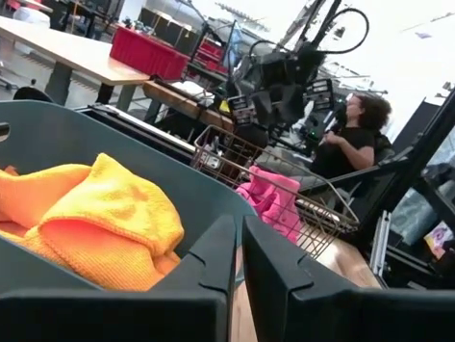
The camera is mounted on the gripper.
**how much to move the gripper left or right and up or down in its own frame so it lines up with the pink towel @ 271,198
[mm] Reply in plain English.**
To line the gripper up with the pink towel @ 271,198 in its own frame, it should move 90mm right and 165mm down.

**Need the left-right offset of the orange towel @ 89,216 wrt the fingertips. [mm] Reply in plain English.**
Seen from the wrist camera, the orange towel @ 89,216 is offset from the fingertips by 103mm left.

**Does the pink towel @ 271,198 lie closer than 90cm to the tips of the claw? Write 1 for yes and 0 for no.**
1

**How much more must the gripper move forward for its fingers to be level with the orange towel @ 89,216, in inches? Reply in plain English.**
Looking down the gripper's axis, the fingertips are behind the orange towel @ 89,216 by 4.5in.

